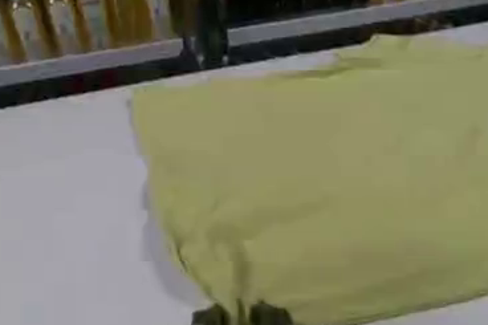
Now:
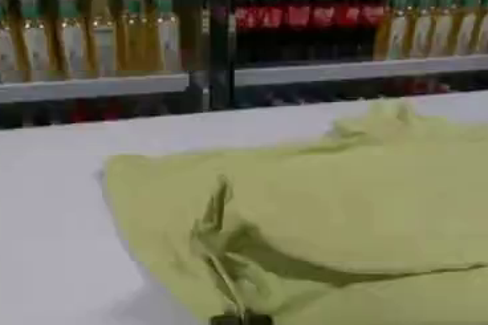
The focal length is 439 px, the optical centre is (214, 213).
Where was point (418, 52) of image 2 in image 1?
out of view
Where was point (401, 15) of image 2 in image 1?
out of view
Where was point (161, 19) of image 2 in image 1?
out of view
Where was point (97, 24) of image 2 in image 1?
out of view
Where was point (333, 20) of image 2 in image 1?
out of view
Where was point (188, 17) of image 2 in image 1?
out of view
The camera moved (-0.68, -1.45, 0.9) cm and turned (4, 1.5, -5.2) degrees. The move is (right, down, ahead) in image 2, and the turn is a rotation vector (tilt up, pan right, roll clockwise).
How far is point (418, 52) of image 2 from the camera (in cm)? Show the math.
In image 1: out of view, so can't triangulate
Depth: about 120.2 cm
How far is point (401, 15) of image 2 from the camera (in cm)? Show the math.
In image 1: out of view, so can't triangulate
Depth: about 113.6 cm
